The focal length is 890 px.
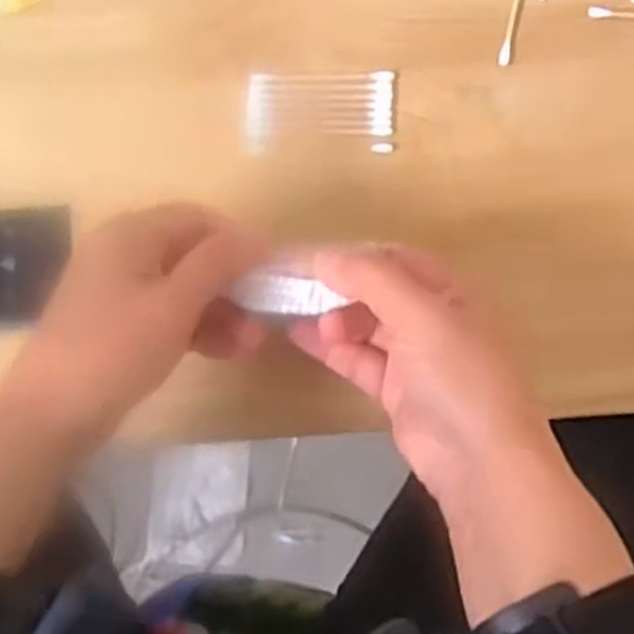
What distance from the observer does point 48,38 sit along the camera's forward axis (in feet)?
1.467

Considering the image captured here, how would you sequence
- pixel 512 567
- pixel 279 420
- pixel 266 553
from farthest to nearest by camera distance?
pixel 266 553 > pixel 279 420 > pixel 512 567

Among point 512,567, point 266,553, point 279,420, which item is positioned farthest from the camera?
point 266,553

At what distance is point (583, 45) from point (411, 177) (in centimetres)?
11.7

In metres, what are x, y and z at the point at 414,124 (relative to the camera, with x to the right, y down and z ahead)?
(0.049, -0.098, 0.444)

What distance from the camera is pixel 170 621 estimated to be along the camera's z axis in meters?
0.490

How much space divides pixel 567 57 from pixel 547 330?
143 millimetres

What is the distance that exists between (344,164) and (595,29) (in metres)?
0.152

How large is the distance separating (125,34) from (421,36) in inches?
6.09

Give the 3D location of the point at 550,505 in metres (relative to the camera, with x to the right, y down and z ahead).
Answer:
(0.075, 0.060, 0.299)

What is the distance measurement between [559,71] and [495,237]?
0.096 metres

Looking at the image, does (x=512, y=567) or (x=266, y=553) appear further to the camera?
(x=266, y=553)

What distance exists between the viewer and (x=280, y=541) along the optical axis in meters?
0.905

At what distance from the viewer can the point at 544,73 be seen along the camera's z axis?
1.477ft

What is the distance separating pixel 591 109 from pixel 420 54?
0.298 feet

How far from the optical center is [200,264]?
0.340m

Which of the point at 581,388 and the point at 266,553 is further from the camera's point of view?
the point at 266,553

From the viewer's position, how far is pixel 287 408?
41.8 centimetres

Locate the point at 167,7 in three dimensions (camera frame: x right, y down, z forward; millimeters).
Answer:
(-79, -164, 455)

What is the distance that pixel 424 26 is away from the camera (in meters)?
0.452

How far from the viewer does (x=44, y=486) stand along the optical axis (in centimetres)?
29.6

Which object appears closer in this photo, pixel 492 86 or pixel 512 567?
pixel 512 567

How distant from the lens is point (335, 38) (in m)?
0.452
